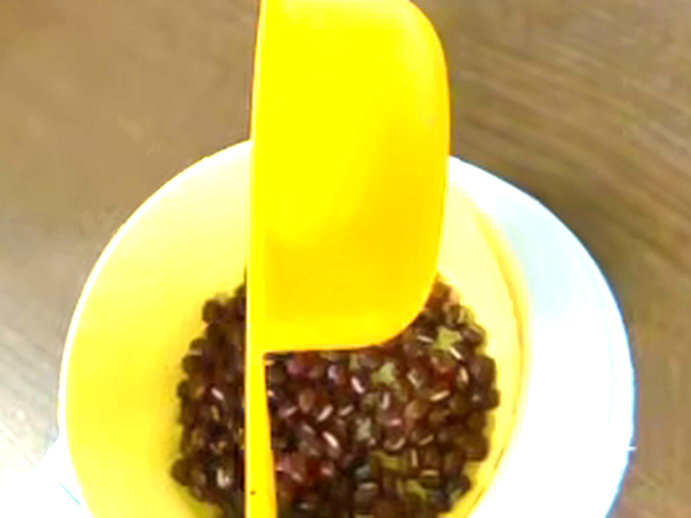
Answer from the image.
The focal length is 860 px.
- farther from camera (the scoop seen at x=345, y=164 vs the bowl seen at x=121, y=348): the bowl
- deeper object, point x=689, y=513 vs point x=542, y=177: point x=542, y=177
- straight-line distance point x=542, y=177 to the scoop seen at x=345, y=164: 19 centimetres
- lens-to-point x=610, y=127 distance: 29 centimetres
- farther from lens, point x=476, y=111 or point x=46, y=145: point x=46, y=145
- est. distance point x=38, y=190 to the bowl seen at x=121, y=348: 15 centimetres
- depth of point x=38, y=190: 36 centimetres
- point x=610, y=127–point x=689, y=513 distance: 13 centimetres
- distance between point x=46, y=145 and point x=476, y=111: 19 centimetres
